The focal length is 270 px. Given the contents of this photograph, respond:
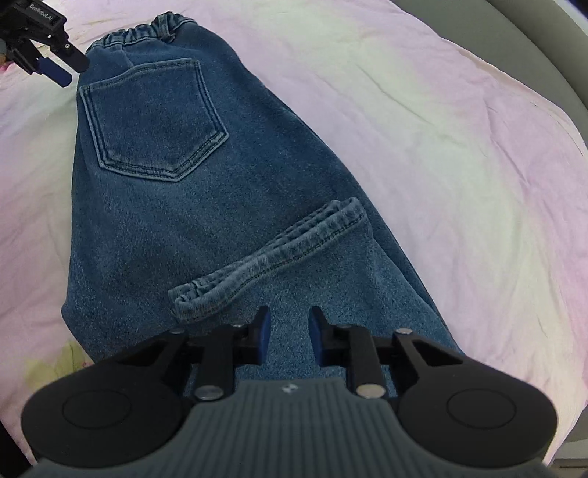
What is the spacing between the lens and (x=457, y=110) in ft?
1.216

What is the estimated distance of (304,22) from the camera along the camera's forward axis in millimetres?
362

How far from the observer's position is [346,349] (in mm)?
86

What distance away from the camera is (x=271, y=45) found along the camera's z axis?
0.316 metres

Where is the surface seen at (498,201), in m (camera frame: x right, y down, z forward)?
(0.293, -0.068, 0.315)

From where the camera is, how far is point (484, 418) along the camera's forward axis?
41 mm

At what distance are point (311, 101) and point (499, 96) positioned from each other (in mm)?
495

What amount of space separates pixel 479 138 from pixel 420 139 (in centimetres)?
16.0

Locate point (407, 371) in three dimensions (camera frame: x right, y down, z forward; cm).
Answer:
(3.2, 3.6, 6.9)

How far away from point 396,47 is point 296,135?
1.196ft

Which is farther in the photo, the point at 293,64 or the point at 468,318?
the point at 293,64

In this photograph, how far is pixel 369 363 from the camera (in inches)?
2.78

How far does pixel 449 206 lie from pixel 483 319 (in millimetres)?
136

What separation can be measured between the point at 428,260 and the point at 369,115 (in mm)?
189

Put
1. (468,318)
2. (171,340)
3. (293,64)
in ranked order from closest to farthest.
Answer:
(171,340)
(468,318)
(293,64)

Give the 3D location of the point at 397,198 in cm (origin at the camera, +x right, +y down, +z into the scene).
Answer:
(10.4, -5.2, 26.6)

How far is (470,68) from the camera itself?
0.457 m

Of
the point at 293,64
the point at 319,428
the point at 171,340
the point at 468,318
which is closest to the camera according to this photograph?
the point at 319,428

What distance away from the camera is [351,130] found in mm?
284

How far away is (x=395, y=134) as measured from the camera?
302mm

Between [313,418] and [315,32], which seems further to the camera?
[315,32]

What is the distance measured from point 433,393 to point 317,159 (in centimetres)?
23.6

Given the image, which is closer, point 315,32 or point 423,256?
point 423,256
